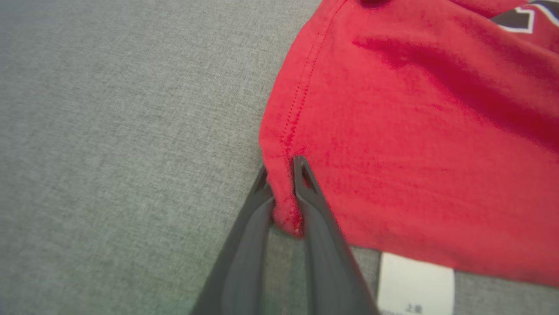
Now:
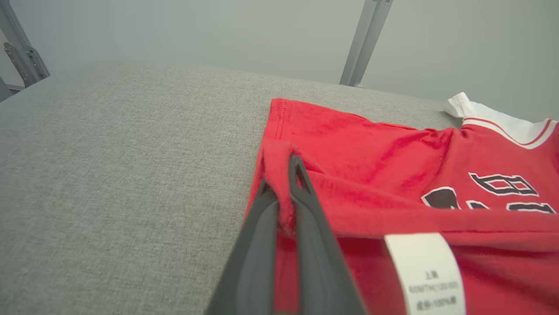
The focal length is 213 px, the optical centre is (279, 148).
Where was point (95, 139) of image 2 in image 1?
out of view
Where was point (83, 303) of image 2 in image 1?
[185, 81]
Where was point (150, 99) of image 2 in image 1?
out of view
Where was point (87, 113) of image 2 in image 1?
out of view
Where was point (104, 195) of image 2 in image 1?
[196, 11]
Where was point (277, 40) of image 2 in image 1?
out of view
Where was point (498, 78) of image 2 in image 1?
out of view
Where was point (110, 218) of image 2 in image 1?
[205, 27]
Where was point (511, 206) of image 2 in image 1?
out of view
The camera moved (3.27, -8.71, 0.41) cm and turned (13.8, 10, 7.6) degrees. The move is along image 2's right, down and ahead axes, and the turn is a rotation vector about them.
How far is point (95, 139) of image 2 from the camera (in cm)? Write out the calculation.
In image 1: out of view, so can't triangulate
Estimated depth ≈ 19.3 cm
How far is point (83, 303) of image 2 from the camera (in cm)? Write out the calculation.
In image 1: (185, 81)
Lens distortion: too large to triangulate
Estimated depth ≈ 10.7 cm
